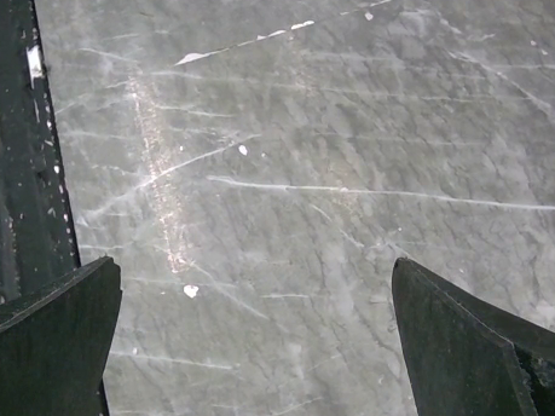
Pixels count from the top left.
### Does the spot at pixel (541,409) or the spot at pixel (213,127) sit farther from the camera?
the spot at pixel (213,127)

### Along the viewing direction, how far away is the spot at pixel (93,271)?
13.0 centimeters

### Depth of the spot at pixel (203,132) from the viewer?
35.1 centimeters

